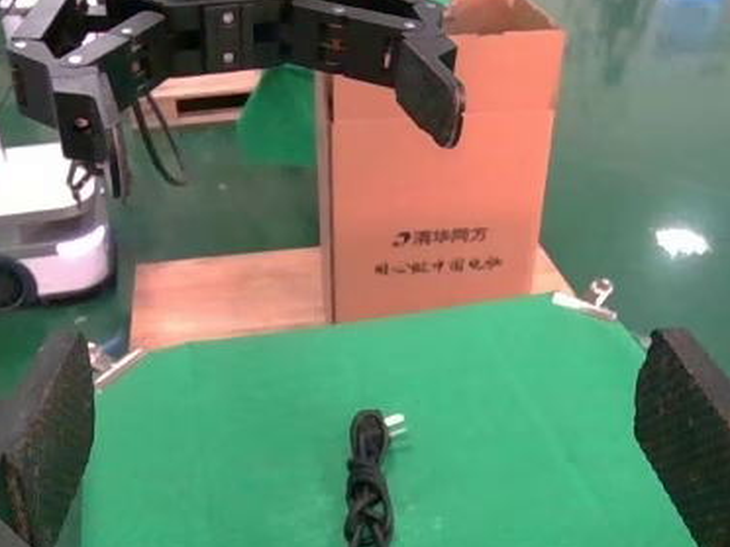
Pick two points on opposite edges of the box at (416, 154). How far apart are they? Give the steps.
True size ≈ 40.5 cm
Opposite edges: (318, 158), (550, 149)
Size in the image = √((550 − 318)² + (158 − 149)²) = 232 px
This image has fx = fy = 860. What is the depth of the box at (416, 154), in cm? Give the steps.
Depth = focal length × true size ÷ size in the image = 860 × 40.5 ÷ 232 = 150.1 cm
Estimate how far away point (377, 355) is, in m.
0.914
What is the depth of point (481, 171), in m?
1.515
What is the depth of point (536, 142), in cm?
148.4
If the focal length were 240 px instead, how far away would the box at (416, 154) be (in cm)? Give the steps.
Depth = focal length × true size ÷ size in the image = 240 × 40.5 ÷ 232 = 41.9 cm
